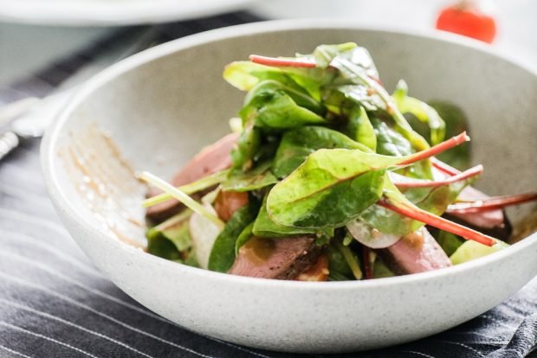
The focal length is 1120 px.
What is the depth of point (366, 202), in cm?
43.6
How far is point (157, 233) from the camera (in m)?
0.51
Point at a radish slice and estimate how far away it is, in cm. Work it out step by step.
Pixel: (203, 236)
Edge pixels: (203, 205), (203, 268)
Size in pixels = 268 - 205 = 63 px
Real size ≈ 2.8 cm
Depth = focal length × real size / size in pixels = 1120 × 2.8 / 63 = 49.8 cm
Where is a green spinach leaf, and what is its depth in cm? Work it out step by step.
Pixel: (329, 188)
Edge pixels: (268, 213), (400, 159)
Size in pixels = √((400 - 268)² + (213 - 159)²) = 143 px
Real size ≈ 5.6 cm
Depth = focal length × real size / size in pixels = 1120 × 5.6 / 143 = 43.9 cm
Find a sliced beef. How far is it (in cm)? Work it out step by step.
Pixel: (275, 258)
Edge pixels: (233, 264), (320, 251)
Size in pixels = √((320 - 233)² + (264 - 251)²) = 88 px
Real size ≈ 3.6 cm
Depth = focal length × real size / size in pixels = 1120 × 3.6 / 88 = 45.8 cm
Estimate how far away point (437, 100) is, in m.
0.59
